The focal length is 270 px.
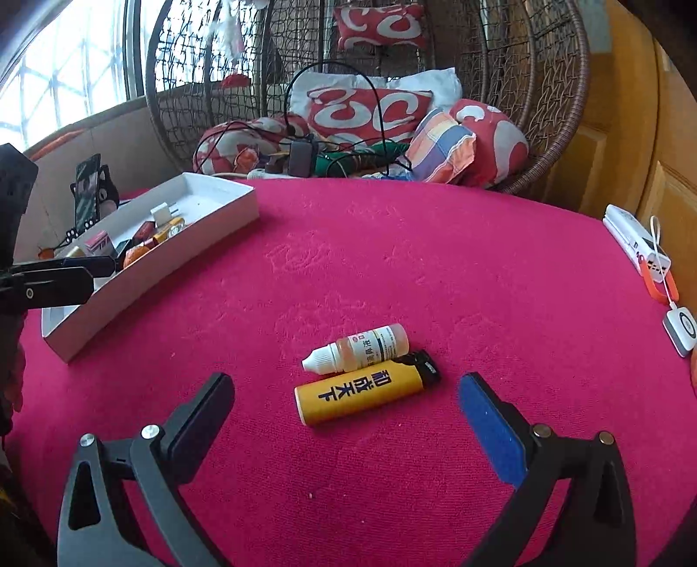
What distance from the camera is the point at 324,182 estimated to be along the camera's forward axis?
1.262ft

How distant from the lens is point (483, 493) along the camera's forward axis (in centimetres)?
9.4

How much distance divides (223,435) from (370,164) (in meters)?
0.579

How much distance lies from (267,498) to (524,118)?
28.51 inches

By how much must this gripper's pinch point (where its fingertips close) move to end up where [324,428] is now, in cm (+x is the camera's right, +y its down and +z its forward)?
(-1.2, 3.5, 0.2)

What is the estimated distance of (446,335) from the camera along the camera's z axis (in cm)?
17.1

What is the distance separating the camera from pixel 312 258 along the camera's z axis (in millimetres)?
243

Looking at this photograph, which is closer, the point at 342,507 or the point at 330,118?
the point at 342,507

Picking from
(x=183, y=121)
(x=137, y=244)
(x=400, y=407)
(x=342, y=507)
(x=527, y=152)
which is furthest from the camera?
(x=183, y=121)

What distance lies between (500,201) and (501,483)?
1.135ft

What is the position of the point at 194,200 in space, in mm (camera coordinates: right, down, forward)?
(-254, -160, 383)

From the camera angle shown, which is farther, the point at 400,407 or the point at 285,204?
the point at 285,204

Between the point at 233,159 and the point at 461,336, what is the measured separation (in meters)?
0.526

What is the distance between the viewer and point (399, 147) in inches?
22.87

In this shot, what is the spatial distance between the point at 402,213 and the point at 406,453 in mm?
253

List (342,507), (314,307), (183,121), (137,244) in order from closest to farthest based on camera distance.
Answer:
(342,507) → (314,307) → (137,244) → (183,121)

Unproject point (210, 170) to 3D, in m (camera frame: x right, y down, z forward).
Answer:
(-0.272, -0.251, 0.449)

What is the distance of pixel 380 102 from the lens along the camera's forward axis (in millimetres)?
641

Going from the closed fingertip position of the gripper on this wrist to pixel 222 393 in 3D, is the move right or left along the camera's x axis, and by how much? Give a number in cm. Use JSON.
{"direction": "left", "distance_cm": 5.1}

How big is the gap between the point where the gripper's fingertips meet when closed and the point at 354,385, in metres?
0.013

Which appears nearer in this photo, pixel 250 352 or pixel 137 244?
pixel 250 352

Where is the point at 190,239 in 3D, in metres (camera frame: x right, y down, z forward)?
(-0.162, -0.058, 0.242)

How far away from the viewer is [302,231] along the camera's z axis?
11.03 inches

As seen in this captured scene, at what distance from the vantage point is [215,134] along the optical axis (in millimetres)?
460

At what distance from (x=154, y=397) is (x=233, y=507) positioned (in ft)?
0.316

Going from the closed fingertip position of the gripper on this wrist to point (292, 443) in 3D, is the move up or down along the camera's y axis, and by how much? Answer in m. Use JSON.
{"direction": "down", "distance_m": 0.042}

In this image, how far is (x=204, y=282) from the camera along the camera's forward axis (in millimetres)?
228
